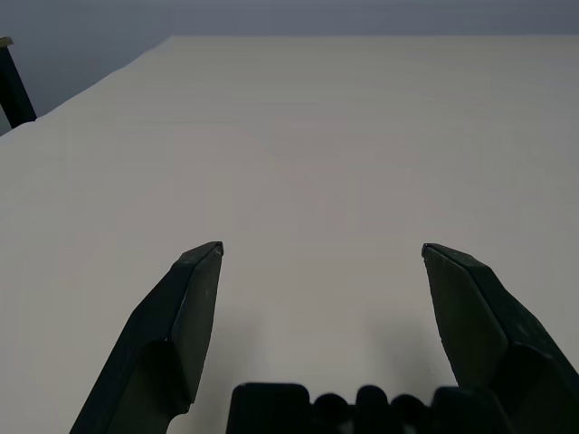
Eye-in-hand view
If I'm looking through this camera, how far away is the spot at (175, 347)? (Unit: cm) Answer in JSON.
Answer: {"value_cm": 7.7}
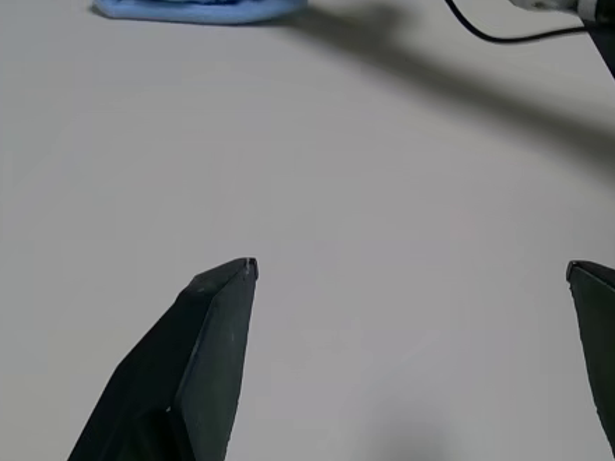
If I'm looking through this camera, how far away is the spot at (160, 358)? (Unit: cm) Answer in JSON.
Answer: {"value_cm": 8.4}
